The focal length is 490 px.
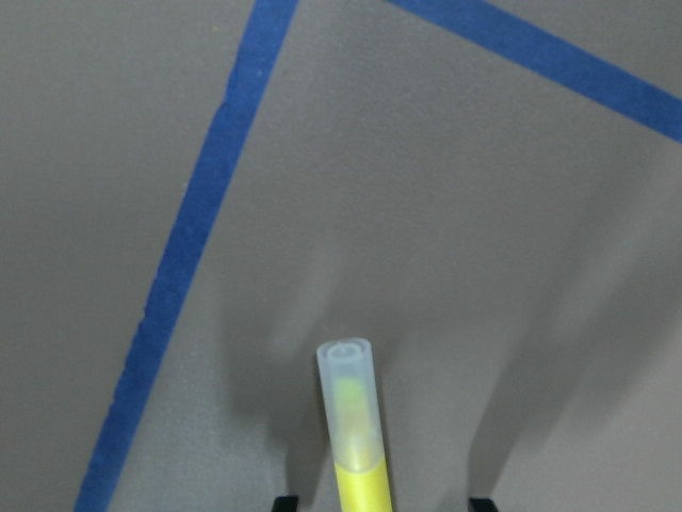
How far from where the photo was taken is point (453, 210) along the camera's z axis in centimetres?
14.0

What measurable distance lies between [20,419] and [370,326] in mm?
110

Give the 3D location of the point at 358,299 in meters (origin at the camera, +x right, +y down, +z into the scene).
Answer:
(0.006, 0.013, 0.145)

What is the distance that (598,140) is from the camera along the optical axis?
0.14 meters

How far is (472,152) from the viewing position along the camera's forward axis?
0.14 meters

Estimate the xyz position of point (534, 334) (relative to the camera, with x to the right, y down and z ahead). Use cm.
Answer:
(5.9, 2.4, 15.0)

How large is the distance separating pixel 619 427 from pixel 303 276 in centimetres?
11.4

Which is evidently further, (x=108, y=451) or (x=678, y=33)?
(x=108, y=451)

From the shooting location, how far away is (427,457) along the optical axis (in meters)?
0.16

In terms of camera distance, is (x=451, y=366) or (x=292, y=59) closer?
(x=292, y=59)

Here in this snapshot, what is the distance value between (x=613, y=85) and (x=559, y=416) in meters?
0.10

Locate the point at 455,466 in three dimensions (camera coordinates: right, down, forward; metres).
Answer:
(0.038, 0.068, 0.160)

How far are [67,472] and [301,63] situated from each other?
0.14 meters

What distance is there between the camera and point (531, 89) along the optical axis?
0.13 metres

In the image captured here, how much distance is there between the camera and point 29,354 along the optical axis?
5.71 inches

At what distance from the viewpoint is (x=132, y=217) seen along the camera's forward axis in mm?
137

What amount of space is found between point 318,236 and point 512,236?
56mm

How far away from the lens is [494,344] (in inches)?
5.93

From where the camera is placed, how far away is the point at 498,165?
0.453 feet

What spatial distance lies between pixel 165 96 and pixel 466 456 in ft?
0.46

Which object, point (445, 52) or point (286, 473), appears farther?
point (286, 473)
